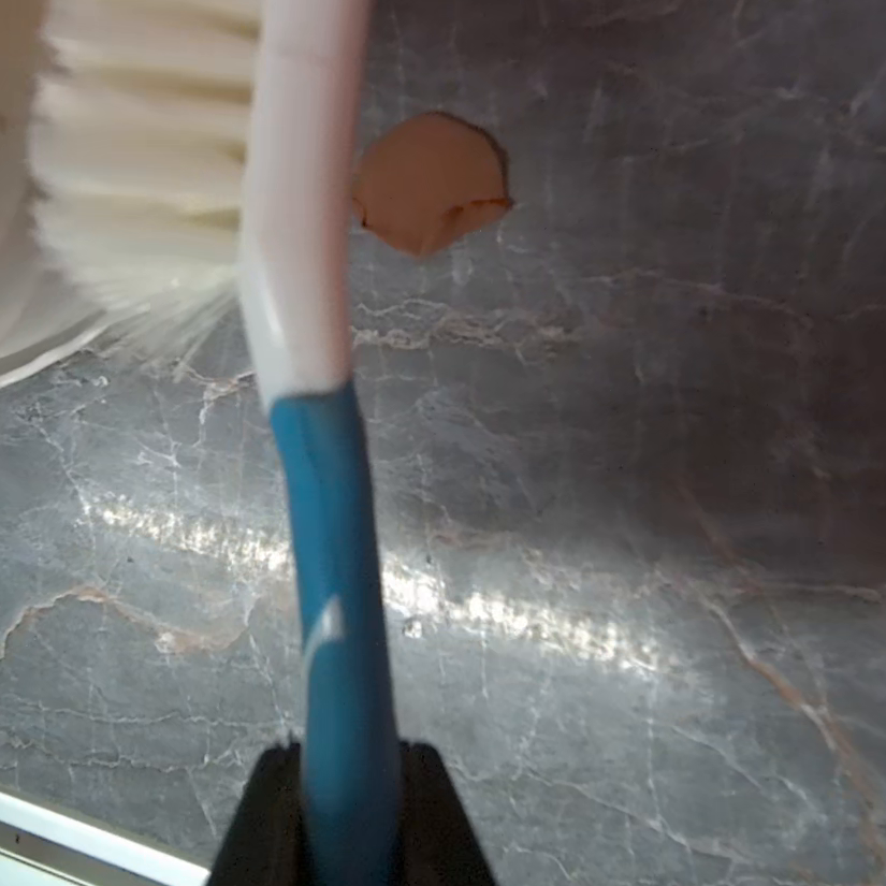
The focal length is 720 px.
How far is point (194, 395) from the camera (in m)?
0.185
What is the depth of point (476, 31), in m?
0.162
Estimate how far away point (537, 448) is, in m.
0.168
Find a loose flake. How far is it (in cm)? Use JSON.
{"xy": [433, 182], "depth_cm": 16.7}
